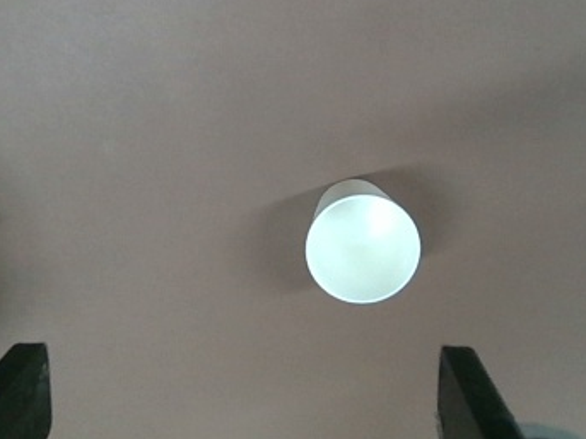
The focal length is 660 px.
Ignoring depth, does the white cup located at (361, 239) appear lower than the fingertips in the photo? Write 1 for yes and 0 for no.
0.

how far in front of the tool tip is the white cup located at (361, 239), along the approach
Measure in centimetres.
Roughly 27.8 cm.

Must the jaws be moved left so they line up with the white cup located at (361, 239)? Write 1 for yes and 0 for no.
0

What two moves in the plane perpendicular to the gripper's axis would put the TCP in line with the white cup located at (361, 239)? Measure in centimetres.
Right: 6.0 cm and down: 3.4 cm.

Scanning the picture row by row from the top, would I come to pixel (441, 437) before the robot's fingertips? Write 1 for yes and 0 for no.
0.

